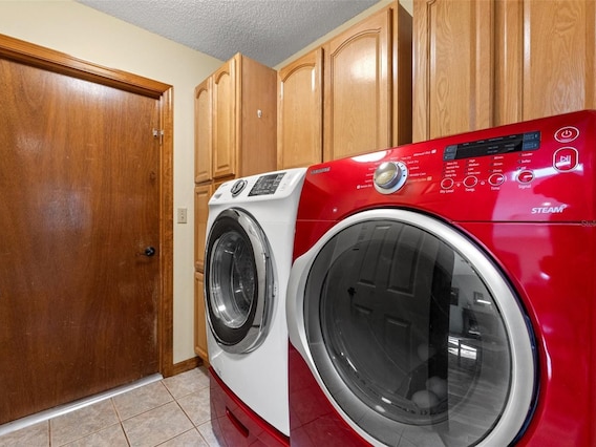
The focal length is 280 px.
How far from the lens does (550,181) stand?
511 mm

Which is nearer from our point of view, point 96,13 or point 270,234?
point 270,234

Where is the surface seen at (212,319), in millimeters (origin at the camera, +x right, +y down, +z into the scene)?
(-386, 430, 1239)

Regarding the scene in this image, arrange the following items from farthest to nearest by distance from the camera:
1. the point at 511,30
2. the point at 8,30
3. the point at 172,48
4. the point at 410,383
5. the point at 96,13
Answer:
the point at 172,48 → the point at 96,13 → the point at 8,30 → the point at 511,30 → the point at 410,383

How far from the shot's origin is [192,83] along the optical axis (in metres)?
2.03

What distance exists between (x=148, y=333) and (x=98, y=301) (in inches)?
15.6

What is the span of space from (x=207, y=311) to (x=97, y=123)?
4.41ft

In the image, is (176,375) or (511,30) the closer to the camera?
(511,30)

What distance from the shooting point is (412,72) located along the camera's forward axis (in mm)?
1146

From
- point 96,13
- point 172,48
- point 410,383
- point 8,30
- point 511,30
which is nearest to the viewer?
point 410,383

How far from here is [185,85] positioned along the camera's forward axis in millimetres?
1989

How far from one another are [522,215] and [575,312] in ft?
0.57

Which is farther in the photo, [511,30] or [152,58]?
[152,58]

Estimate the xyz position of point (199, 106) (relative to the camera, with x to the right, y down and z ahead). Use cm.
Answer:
(-71, -84, 199)

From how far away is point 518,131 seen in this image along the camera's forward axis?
1.87 feet

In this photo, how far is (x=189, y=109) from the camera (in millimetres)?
2010

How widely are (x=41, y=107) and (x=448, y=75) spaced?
1996mm

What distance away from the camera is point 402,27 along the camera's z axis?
1.22m

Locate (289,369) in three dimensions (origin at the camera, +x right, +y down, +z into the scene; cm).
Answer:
(-3, 47, 90)

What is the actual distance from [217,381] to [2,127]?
66.0 inches

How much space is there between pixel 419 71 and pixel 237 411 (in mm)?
1489

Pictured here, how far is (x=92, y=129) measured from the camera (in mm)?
1637

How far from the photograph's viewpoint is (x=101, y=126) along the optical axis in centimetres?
166
